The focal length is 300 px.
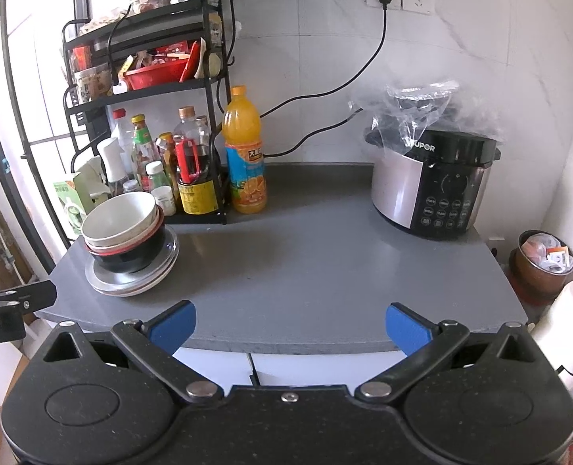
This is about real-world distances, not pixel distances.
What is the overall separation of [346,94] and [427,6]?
0.33m

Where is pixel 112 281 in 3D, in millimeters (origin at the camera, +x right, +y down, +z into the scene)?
(-315, 88, 463)

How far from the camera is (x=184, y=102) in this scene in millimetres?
694

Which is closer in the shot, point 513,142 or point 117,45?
point 117,45

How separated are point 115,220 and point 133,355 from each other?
54.5cm

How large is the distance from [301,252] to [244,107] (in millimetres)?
312

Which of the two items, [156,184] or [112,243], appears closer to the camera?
[112,243]

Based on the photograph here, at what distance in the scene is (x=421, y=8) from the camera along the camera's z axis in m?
0.51

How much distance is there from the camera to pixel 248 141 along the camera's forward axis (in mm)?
584

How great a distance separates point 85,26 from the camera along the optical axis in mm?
460

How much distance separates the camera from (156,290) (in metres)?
0.50

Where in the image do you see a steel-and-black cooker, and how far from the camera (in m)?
[428, 185], 0.491 m

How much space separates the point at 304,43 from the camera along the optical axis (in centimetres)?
60.2

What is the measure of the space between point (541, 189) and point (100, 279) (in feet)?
4.44

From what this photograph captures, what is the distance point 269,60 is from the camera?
2.068ft

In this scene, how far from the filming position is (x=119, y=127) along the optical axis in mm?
666

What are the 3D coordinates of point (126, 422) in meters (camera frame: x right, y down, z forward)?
(-0.030, 0.036, 0.041)

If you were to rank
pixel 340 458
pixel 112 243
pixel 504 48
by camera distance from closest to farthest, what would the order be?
pixel 340 458 < pixel 112 243 < pixel 504 48
